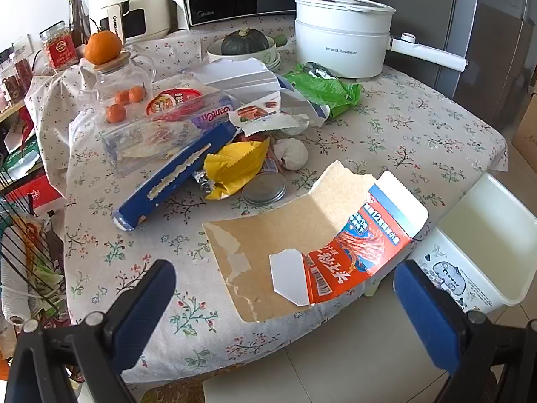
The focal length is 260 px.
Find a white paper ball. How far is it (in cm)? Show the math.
Pixel: (291, 152)
Edges: (281, 138), (301, 167)
Apparent span = √((301 − 281)² + (167 − 138)²) = 35 px
Actual span ≈ 4.4 cm
Distance from the camera = focal length × actual span ÷ apparent span = 260 × 4.4 ÷ 35 = 32.7 cm
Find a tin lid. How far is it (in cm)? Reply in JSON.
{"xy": [264, 188], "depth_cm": 29.1}
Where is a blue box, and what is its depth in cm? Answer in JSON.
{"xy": [176, 175], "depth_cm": 25.1}
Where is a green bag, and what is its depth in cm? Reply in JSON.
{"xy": [325, 89], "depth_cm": 48.3}
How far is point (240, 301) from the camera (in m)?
0.198
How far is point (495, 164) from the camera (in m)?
0.434
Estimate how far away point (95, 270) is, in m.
0.233
